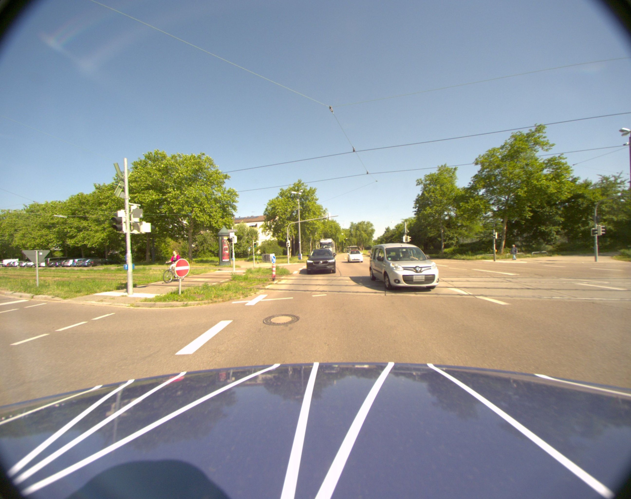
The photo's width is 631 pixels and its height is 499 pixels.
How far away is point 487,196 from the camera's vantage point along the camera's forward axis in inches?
1094

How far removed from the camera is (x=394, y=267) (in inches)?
336

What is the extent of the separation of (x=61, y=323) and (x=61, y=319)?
588 millimetres

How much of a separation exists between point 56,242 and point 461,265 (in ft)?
248

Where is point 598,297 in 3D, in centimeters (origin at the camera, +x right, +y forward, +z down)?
(830, 654, 135)

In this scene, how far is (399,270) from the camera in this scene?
849 centimetres

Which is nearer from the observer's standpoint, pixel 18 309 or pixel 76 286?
pixel 18 309

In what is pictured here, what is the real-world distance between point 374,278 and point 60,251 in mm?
89797

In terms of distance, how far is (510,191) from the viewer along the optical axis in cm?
2781

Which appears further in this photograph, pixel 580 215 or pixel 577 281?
pixel 580 215

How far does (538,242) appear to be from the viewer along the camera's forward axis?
1167 inches

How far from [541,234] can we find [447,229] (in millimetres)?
12210

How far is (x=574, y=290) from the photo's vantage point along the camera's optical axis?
25.1 feet

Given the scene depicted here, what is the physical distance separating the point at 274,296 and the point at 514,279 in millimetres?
11118

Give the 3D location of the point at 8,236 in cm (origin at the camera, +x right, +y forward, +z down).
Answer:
(-9074, 6513, -457)

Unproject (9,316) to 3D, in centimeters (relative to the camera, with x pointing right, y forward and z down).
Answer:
(-896, 646, 189)

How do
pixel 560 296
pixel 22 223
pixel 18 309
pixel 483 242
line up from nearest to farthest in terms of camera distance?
pixel 560 296, pixel 18 309, pixel 483 242, pixel 22 223

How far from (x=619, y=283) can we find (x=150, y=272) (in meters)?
29.9

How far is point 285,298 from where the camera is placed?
25.9 ft

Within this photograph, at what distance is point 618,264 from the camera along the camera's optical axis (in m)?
16.0

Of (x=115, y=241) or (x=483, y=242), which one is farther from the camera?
(x=115, y=241)

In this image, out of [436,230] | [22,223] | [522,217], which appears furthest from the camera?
[22,223]

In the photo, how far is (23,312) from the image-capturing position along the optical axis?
692 centimetres
